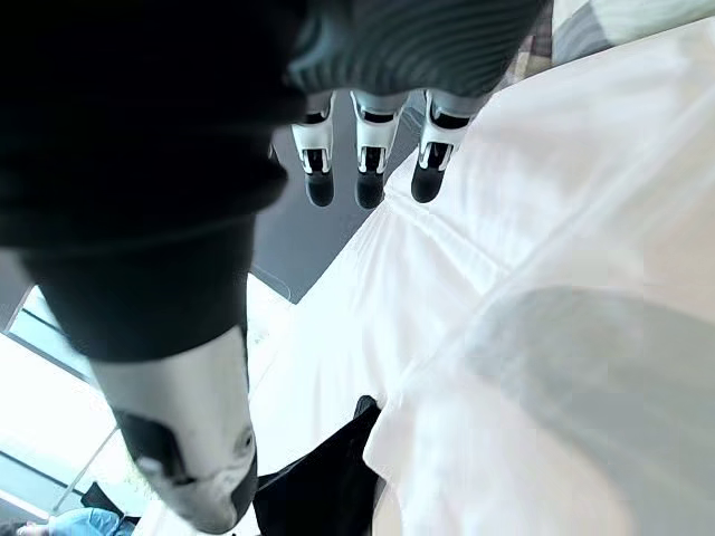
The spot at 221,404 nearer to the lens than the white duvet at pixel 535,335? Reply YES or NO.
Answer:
YES
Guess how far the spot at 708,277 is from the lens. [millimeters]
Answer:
around 124 mm
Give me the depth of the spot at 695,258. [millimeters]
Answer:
around 132 mm
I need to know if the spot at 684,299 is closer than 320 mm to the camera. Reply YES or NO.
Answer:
YES
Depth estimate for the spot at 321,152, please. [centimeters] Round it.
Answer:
around 16 cm
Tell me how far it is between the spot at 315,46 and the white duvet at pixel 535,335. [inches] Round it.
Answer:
around 8 in
